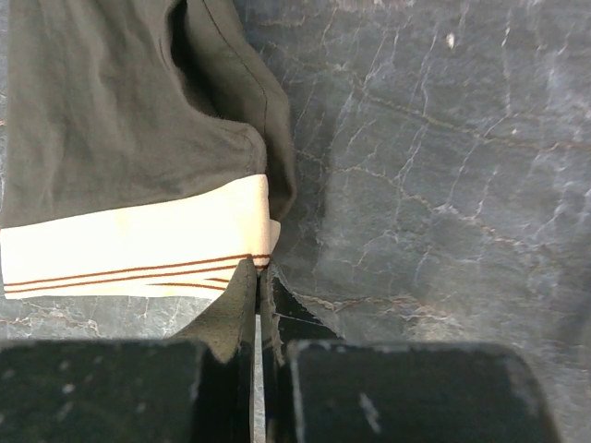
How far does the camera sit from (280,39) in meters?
0.182

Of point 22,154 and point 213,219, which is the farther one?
point 22,154

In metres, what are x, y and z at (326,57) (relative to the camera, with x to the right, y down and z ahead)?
(0.013, -0.072, 0.177)

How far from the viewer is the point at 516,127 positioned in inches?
6.22

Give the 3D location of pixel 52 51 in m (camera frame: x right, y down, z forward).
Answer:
(-0.123, -0.087, 0.192)

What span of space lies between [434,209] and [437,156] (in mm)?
21

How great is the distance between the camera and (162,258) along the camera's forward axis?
0.166 m

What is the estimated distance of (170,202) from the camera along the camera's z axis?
16.3cm

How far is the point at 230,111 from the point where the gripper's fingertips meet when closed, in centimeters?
6.1

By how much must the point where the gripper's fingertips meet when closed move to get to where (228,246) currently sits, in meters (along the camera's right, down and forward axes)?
(-0.012, -0.008, 0.003)

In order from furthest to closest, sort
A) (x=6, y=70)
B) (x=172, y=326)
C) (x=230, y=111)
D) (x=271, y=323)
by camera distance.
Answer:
(x=6, y=70) → (x=172, y=326) → (x=230, y=111) → (x=271, y=323)

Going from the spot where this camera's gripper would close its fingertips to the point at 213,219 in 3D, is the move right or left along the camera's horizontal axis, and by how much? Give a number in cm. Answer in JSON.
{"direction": "left", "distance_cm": 1.8}

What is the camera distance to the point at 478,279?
156 mm

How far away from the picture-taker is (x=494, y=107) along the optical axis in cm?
16.0

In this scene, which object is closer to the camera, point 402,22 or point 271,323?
point 271,323

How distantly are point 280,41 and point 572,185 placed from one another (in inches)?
5.17

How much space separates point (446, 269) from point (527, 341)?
37 mm

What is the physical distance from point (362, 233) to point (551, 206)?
0.069m

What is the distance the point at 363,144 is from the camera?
170 mm

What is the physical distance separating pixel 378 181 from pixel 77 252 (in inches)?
5.59

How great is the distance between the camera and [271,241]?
0.480ft

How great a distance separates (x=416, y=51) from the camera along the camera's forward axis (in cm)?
16.9

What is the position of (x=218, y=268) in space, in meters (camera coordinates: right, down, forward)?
(-0.031, 0.018, 0.156)

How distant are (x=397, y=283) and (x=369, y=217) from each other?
0.029m

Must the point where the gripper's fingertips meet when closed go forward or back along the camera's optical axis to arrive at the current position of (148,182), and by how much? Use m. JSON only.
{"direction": "forward", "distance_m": 0.018}

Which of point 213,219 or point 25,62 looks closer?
point 213,219

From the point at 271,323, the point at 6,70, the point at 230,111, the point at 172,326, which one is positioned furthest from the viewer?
the point at 6,70
